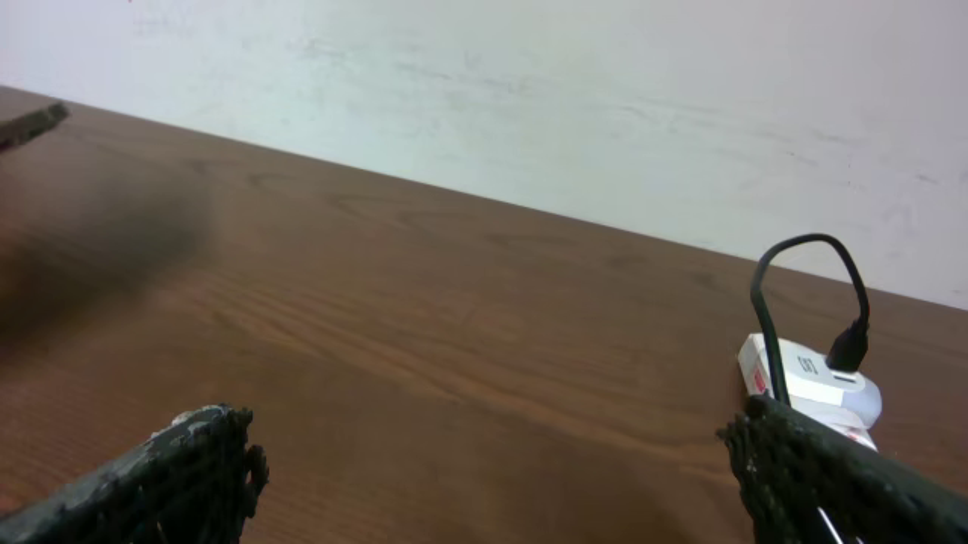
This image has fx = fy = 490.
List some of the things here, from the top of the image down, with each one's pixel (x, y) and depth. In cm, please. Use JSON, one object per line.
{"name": "black USB cable", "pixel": [847, 352], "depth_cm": 31.7}
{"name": "white plastic device", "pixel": [849, 404], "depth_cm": 30.7}

